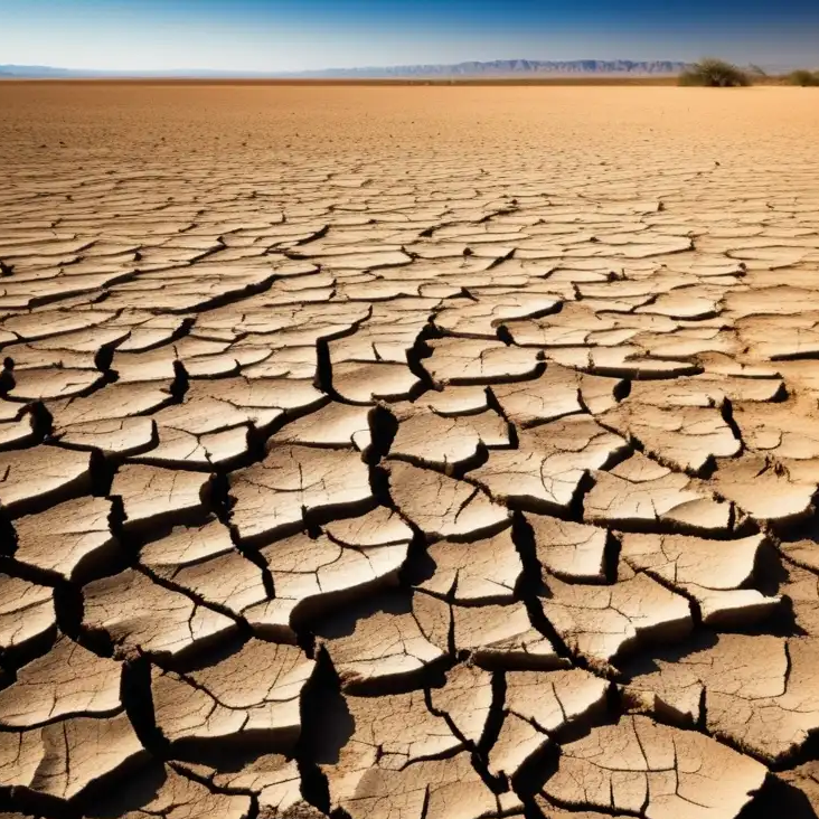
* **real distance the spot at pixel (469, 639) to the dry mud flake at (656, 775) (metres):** 0.33
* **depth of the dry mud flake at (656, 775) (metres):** 1.18
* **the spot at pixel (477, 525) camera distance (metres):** 1.64
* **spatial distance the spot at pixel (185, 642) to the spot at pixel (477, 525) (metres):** 0.53
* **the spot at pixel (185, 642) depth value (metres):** 1.37
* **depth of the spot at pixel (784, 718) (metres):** 1.25
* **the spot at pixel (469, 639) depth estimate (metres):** 1.39
